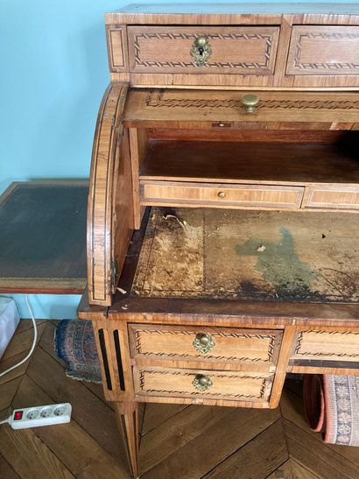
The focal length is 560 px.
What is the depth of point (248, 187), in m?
1.331
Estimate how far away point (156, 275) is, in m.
1.323
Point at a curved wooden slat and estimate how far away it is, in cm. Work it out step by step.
Pixel: (109, 198)
Opposite edges: (103, 305), (116, 82)
Apparent size = sqrt((116 - 103)**2 + (305 - 82)**2) = 223 px
Real size ~ 47.5 cm
Depth = focal length * real size / apparent size = 560 * 47.5 / 223 = 119.3 cm
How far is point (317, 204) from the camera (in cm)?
134.9
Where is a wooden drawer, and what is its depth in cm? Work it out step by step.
Pixel: (220, 194)
Opposite edges: (141, 193), (302, 196)
Apparent size = sqrt((302 - 141)**2 + (196 - 193)**2) = 161 px
Real size ~ 38.7 cm
Depth = focal length * real size / apparent size = 560 * 38.7 / 161 = 134.6 cm
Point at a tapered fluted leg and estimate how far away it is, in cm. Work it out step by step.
Pixel: (129, 432)
Opposite edges: (124, 401), (136, 478)
Apparent size = sqrt((136 - 124)**2 + (478 - 401)**2) = 78 px
Real size ~ 20.4 cm
Depth = focal length * real size / apparent size = 560 * 20.4 / 78 = 146.5 cm
